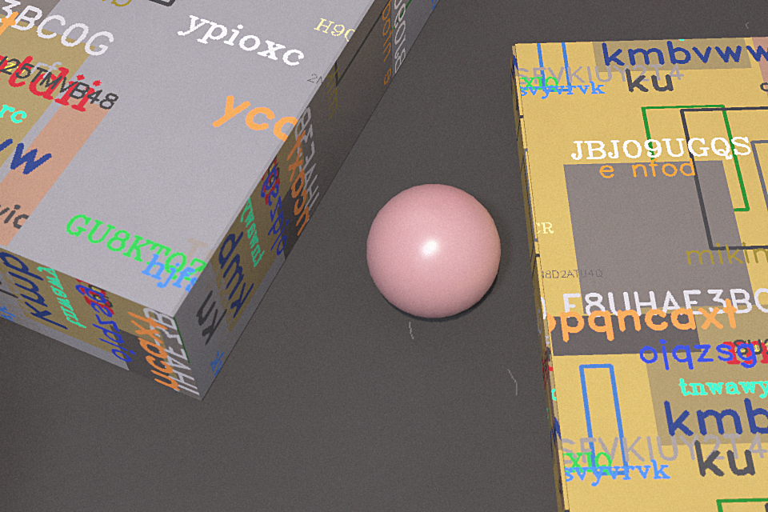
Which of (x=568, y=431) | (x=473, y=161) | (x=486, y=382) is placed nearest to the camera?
(x=568, y=431)

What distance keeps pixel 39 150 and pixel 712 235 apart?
7.90 inches

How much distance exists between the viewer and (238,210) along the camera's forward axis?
1.021 ft

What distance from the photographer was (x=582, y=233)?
0.349 m

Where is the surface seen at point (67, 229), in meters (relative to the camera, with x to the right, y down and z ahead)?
(-0.085, -0.007, 0.308)

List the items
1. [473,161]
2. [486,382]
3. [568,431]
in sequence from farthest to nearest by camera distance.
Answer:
1. [473,161]
2. [486,382]
3. [568,431]

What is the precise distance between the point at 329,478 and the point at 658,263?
0.384 feet

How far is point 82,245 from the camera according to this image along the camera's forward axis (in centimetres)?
30.5

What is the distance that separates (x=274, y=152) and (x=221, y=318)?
0.050 m

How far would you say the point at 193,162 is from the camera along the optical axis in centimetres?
32.0

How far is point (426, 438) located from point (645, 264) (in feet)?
0.276

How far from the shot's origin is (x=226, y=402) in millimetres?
335

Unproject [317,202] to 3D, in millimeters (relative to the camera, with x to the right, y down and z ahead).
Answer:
(-22, -17, 371)

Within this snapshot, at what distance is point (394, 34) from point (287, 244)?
83 millimetres

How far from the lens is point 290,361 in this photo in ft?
1.123

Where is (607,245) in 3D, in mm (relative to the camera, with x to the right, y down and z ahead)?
(68, -3, 347)

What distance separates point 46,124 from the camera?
1.077 feet

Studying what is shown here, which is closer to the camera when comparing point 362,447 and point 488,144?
point 362,447

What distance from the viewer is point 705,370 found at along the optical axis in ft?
1.060

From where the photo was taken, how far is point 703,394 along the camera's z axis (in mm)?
319

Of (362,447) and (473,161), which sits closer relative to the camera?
(362,447)

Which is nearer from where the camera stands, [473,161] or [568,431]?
[568,431]

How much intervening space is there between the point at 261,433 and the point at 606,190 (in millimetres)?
130
